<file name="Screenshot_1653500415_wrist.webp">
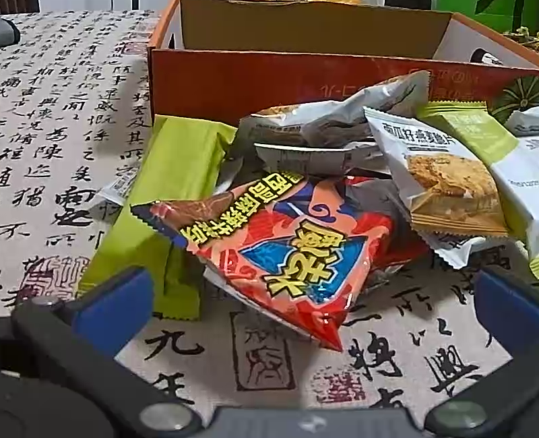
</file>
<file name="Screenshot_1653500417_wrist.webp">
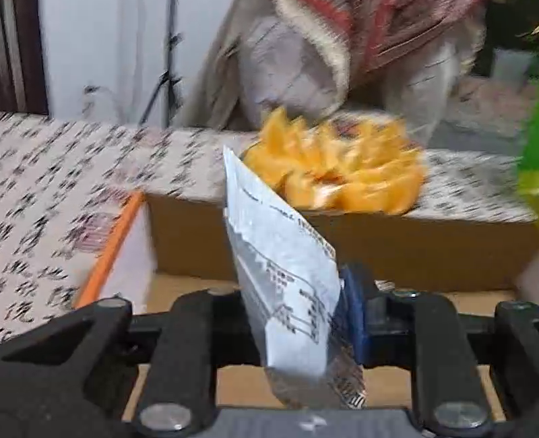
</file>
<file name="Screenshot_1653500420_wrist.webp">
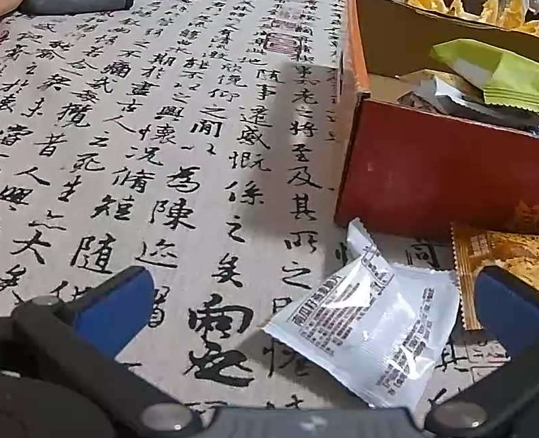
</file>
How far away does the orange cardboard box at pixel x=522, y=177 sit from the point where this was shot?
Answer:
Roughly 0.214 meters.
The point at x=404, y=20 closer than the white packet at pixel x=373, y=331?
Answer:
no
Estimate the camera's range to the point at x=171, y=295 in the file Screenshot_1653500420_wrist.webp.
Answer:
Roughly 0.200 meters from the viewpoint.
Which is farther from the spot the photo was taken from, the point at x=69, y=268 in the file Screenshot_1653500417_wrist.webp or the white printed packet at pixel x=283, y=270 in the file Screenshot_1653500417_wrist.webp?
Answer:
The point at x=69, y=268 in the file Screenshot_1653500417_wrist.webp is the farther one.
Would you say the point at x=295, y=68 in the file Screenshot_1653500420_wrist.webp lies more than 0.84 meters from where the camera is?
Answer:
no
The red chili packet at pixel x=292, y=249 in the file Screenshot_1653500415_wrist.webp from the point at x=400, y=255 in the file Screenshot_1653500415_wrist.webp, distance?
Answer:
Roughly 0.057 meters in a straight line.
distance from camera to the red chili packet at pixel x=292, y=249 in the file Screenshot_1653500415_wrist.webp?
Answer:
Estimated at 0.211 meters.
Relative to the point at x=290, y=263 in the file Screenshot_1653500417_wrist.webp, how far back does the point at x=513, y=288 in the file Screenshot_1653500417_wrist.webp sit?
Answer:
The gap is 0.280 meters.
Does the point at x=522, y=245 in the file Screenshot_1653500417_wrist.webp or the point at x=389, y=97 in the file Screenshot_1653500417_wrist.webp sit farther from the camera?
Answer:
The point at x=389, y=97 in the file Screenshot_1653500417_wrist.webp.
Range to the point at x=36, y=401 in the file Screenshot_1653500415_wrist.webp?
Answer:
Depth: 0.063 meters.
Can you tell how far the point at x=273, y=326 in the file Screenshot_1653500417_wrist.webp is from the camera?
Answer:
About 0.097 meters from the camera.
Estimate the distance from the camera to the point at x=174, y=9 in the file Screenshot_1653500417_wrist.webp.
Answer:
Looks like 1.546 meters.
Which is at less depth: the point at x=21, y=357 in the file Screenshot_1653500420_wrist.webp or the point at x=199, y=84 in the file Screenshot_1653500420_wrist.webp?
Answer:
The closer one is the point at x=21, y=357 in the file Screenshot_1653500420_wrist.webp.
